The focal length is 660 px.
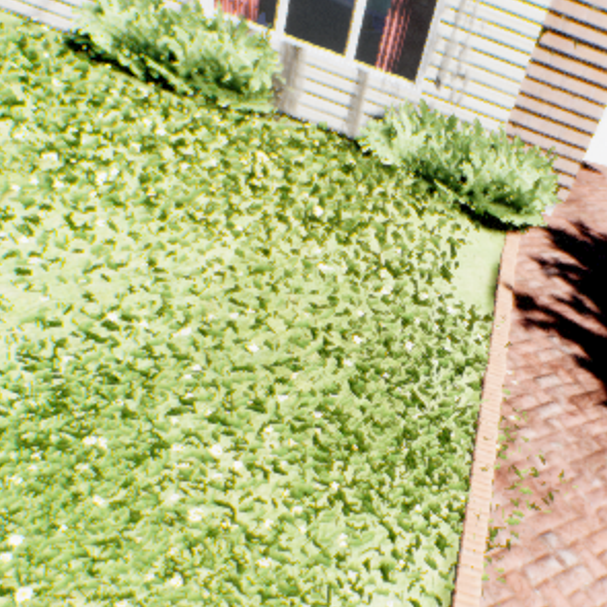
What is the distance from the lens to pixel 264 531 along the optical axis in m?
4.51

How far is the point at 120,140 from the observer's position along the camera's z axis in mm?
7494

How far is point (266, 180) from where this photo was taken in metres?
7.40

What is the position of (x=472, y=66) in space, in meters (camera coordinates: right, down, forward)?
(2.12, -2.89, 8.16)

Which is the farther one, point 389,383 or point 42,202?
point 42,202

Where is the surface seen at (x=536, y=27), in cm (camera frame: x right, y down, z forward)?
(277, -323, 771)

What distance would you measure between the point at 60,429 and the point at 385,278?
3449mm

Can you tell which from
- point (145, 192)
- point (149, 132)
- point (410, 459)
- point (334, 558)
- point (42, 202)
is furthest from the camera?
point (149, 132)

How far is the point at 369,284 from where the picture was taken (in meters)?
6.86

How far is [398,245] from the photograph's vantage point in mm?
7177

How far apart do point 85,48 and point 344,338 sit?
17.5ft

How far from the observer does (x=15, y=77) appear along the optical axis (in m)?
7.82

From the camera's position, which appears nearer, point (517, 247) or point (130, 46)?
point (517, 247)

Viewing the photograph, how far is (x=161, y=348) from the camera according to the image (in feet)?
19.0

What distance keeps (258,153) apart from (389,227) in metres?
1.64

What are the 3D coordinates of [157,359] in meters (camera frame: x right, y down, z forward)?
(-1.11, 0.48, 5.65)

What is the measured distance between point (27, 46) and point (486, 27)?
209 inches

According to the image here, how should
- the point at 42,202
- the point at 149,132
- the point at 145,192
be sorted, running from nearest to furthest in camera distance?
1. the point at 42,202
2. the point at 145,192
3. the point at 149,132

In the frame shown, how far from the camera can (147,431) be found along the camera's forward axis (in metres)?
4.98

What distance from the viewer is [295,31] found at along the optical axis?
12.6 m

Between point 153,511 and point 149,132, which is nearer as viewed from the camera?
point 153,511

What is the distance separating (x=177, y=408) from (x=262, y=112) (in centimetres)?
503

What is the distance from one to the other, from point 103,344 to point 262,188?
2.51 m
